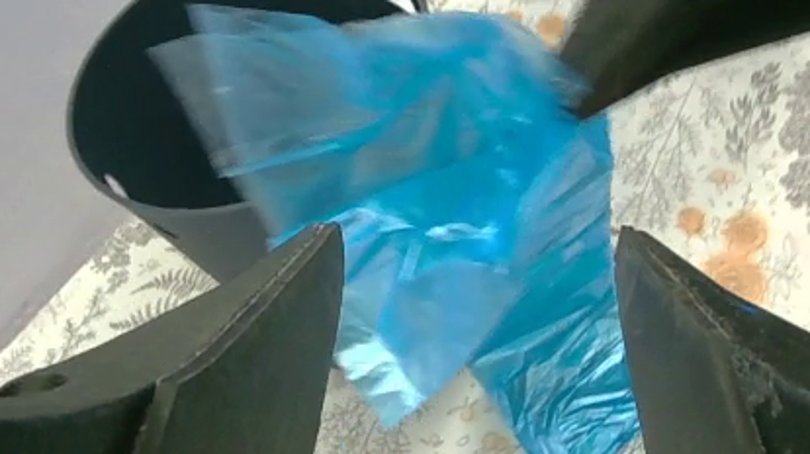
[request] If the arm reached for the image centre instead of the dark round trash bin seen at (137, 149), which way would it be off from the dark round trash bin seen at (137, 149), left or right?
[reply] right
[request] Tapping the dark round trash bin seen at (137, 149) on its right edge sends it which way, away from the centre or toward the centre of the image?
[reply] away from the centre
